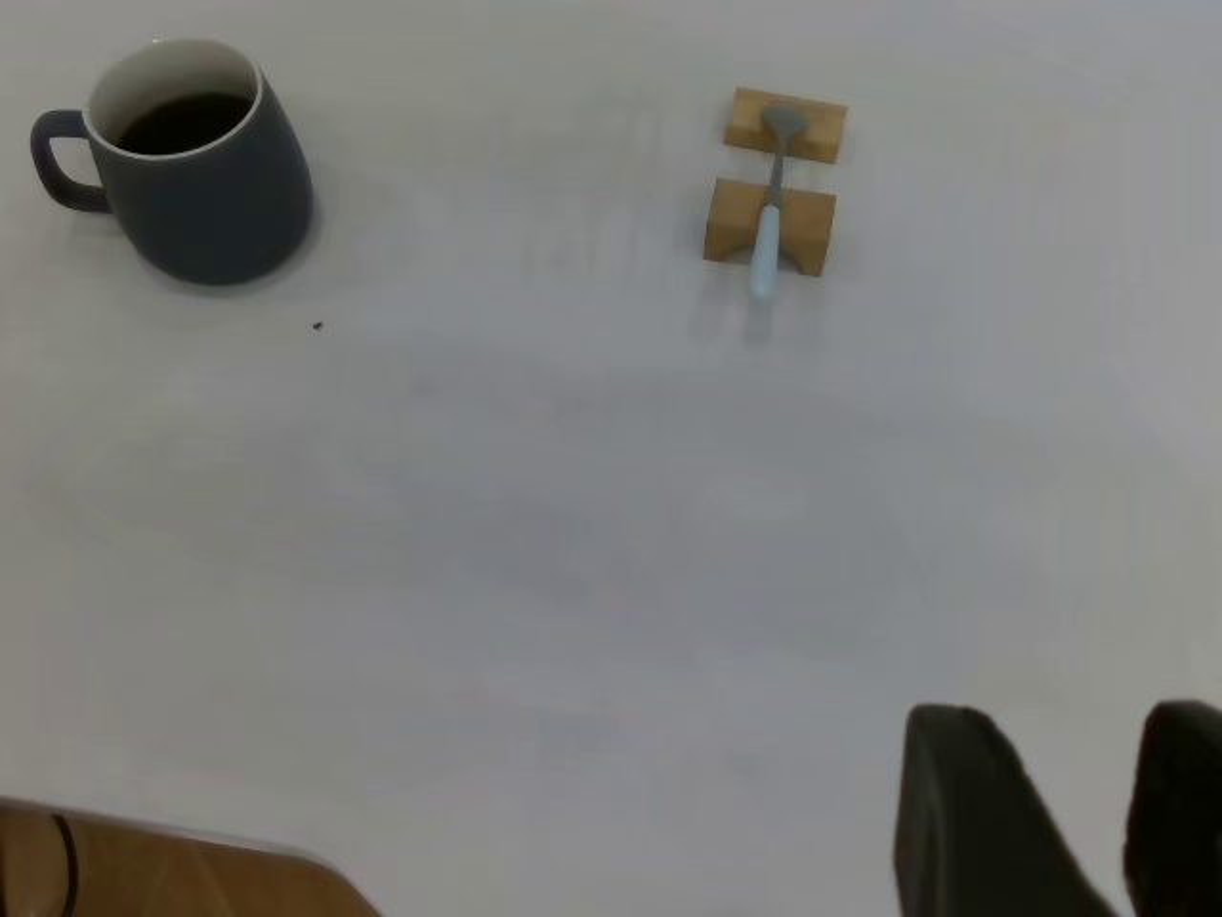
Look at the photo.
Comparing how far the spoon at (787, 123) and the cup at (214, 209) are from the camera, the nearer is the cup.
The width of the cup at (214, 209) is 9.5 cm.
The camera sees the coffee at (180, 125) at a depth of 57.3 cm.
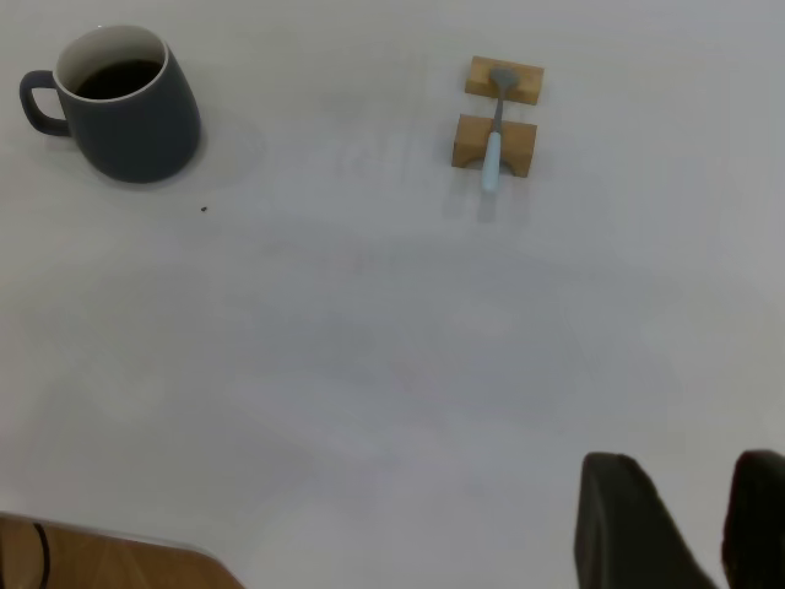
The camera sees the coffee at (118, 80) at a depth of 57.4 cm.
